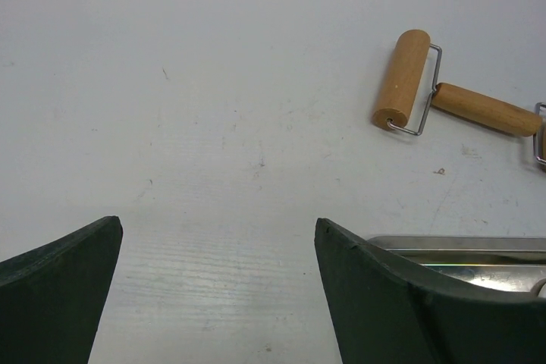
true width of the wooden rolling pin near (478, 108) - 2.3 cm
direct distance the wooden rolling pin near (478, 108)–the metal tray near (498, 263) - 13.9 cm
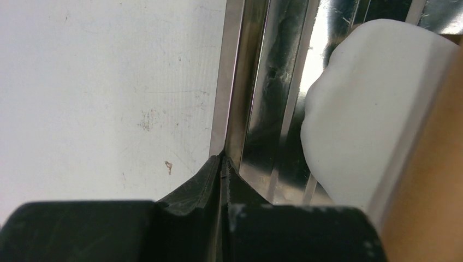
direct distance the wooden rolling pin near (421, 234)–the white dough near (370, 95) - 6.6 cm
